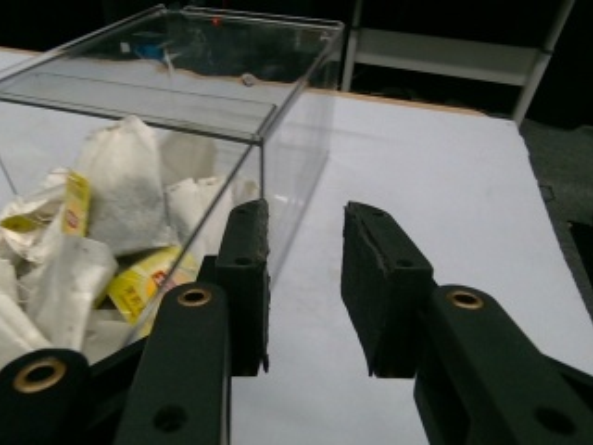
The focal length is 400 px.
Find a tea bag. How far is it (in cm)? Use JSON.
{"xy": [117, 164], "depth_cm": 16.4}
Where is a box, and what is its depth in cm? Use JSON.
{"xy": [221, 76], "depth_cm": 33.8}
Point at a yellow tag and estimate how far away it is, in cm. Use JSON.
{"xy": [76, 190], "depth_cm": 16.5}
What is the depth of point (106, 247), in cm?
14.3
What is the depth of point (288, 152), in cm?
20.4
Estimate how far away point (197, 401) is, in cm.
5.0
